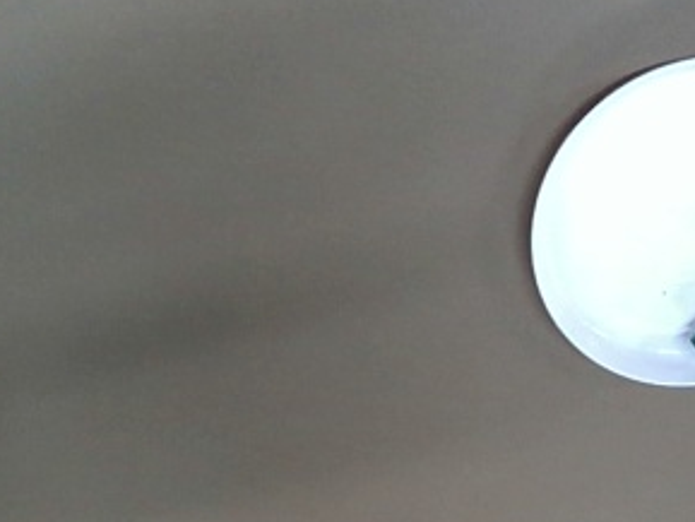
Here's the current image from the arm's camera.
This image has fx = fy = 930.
how far the spot at pixel <554, 292> from the spot at pixel <609, 503>
I need it in metres.
0.158
Estimate how far the spot at pixel <54, 472> lies from the spot at pixel <265, 479> in the physical scene. I need it in metres.
0.130
What distance separates the spot at pixel <311, 477> from the camera, in metres?
0.573
How much distance separates the camera from the spot at pixel <554, 292>, in metres?
0.510
From where this photo was taken, how far away is the spot at pixel <609, 503>, in metres?
0.569
Compared with the spot at pixel <489, 107>, is the spot at pixel <54, 472> closer to the camera?
No.
Let me know the depth of the spot at pixel <446, 186>. I need it in metres.
0.507
